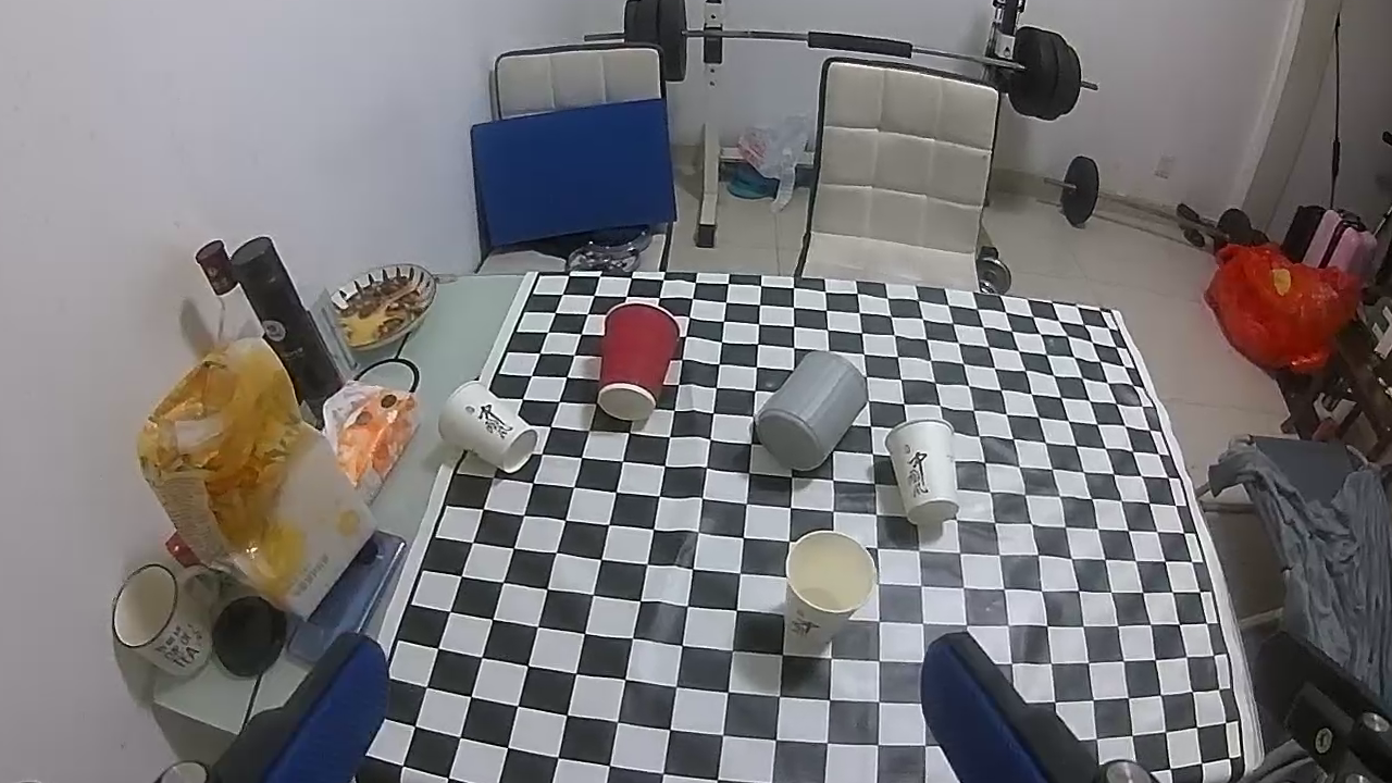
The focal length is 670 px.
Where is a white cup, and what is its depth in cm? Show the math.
Pixel: (487, 425)
Opposite edges: (447, 400), (529, 457)
Size in pixels = √((529 − 447)² + (457 − 400)²) = 100 px
Actual size ≈ 10.6 cm
Distance from the camera = focal length × actual size / size in pixels = 670 × 10.6 / 100 = 71.0 cm
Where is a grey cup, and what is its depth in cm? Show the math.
Pixel: (811, 407)
Opposite edges: (773, 457), (852, 363)
Size in pixels = √((852 − 773)² + (457 − 363)²) = 123 px
Actual size ≈ 12.6 cm
Distance from the camera = focal length × actual size / size in pixels = 670 × 12.6 / 123 = 68.6 cm
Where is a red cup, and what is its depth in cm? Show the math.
Pixel: (635, 360)
Opposite edges: (613, 416), (650, 305)
Size in pixels = √((650 − 613)² + (416 − 305)²) = 117 px
Actual size ≈ 13.1 cm
Distance from the camera = focal length × actual size / size in pixels = 670 × 13.1 / 117 = 75.0 cm
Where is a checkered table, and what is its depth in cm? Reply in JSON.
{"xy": [647, 684], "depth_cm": 54.8}
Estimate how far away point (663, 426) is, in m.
0.730
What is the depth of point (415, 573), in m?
0.629
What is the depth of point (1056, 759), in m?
0.073
